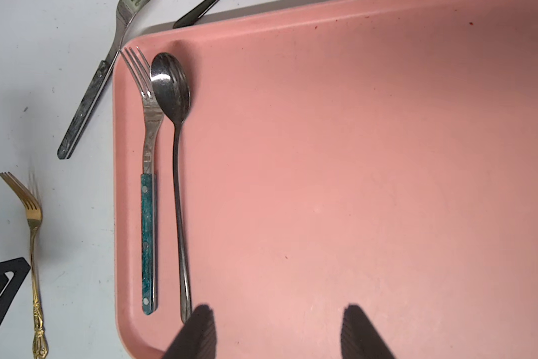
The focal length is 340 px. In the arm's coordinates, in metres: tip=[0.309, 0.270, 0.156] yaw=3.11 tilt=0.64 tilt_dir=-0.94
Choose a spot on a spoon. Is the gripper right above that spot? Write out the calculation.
Spoon: at (169, 88)
Spot straight below the gripper: (367, 219)
Gap right in the image: about -0.156 m
Gap up in the image: about 0.088 m
Image right, in the arm's axes = (cos(yaw), sin(yaw)) = (cos(3.11), sin(3.11)) = (-1.000, 0.032)
Image up, in the arm's axes = (-sin(yaw), cos(yaw)) = (-0.032, -1.000)
Move = gap right * image right + gap up * image up = -0.156 * (-1.000, 0.032) + 0.088 * (-0.032, -1.000) = (0.153, -0.093) m
Target = tip + move = (0.309, 0.270) + (0.153, -0.093) = (0.462, 0.177) m
Distance to move = sqrt(0.153^2 + (-0.093)^2) = 0.179 m
Lined up (within 0.02 m)? 0.179 >= 0.02, so no
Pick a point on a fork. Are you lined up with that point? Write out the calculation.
Fork: at (148, 197)
Spot straight below the gripper: (367, 219)
Gap right in the image: about -0.184 m
Gap up in the image: about 0.001 m
Image right, in the arm's axes = (cos(yaw), sin(yaw)) = (cos(3.11), sin(3.11)) = (-1.000, 0.032)
Image up, in the arm's axes = (-sin(yaw), cos(yaw)) = (-0.032, -1.000)
Move = gap right * image right + gap up * image up = -0.184 * (-1.000, 0.032) + 0.001 * (-0.032, -1.000) = (0.184, -0.007) m
Target = tip + move = (0.309, 0.270) + (0.184, -0.007) = (0.493, 0.263) m
Distance to move = sqrt(0.184^2 + (-0.007)^2) = 0.184 m
Lined up (within 0.02 m)? 0.184 >= 0.02, so no
